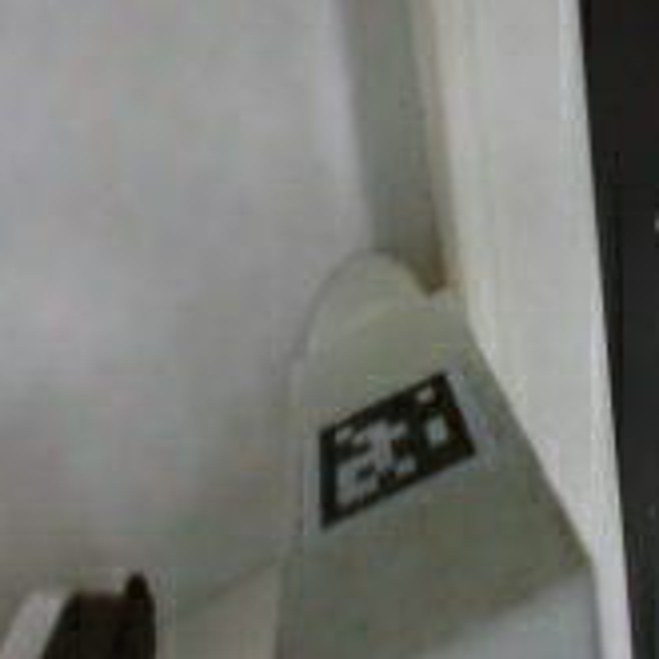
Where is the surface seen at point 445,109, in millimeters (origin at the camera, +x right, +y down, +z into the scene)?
(22, -23, 117)

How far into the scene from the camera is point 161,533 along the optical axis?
15.5 centimetres

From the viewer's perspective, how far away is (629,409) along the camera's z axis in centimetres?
15.9

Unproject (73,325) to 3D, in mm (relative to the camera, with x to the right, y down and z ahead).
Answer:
(-57, -1, 146)

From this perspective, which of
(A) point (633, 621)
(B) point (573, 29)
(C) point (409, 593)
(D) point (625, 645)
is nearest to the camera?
(C) point (409, 593)

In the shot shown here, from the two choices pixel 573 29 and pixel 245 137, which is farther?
pixel 245 137

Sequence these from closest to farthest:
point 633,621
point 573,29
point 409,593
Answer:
1. point 409,593
2. point 573,29
3. point 633,621

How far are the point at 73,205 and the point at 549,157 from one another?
0.331 ft

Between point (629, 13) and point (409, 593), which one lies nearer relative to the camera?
point (409, 593)

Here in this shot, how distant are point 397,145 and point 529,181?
3.4 cm

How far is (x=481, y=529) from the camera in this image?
0.230 feet

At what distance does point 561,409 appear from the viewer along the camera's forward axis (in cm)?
12.7

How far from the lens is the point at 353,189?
14.5cm

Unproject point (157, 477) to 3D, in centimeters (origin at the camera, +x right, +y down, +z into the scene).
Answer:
(-4.0, 2.0, 15.3)

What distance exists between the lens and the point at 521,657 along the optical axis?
2.40 inches

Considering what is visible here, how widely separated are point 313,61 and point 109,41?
4.3 centimetres

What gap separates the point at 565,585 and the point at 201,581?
0.368 ft

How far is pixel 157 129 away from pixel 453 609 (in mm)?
101

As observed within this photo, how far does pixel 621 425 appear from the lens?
15.9cm

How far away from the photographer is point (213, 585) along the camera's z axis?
0.516 ft

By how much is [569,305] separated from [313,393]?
53mm

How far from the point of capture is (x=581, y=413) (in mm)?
127

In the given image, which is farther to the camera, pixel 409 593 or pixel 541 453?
pixel 541 453
